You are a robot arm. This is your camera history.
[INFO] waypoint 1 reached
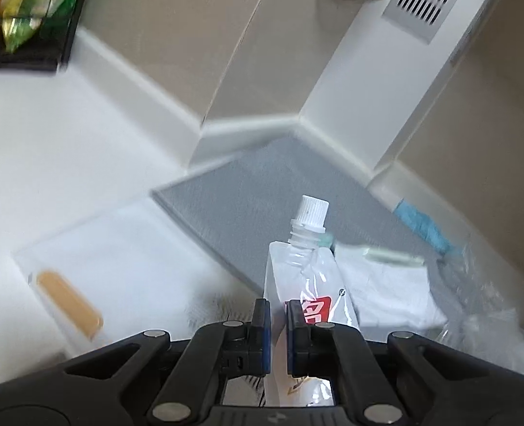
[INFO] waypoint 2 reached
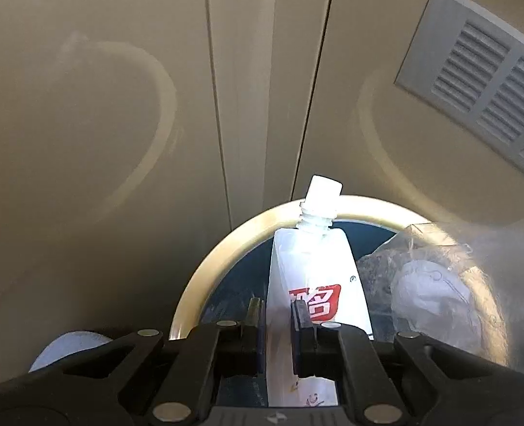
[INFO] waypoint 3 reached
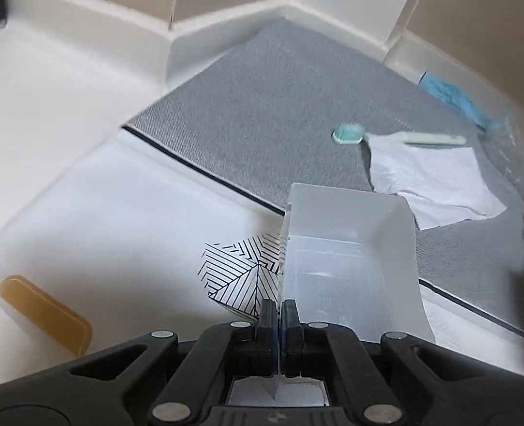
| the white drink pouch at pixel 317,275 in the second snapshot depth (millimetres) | 168 |
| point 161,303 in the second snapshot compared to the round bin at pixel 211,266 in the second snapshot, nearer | round bin at pixel 211,266 in the second snapshot |
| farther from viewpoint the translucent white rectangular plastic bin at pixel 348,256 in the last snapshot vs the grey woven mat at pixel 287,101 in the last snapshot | grey woven mat |
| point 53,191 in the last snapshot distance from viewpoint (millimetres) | 197 |
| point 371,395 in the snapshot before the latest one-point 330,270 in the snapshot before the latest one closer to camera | point 371,395 in the snapshot before the latest one |
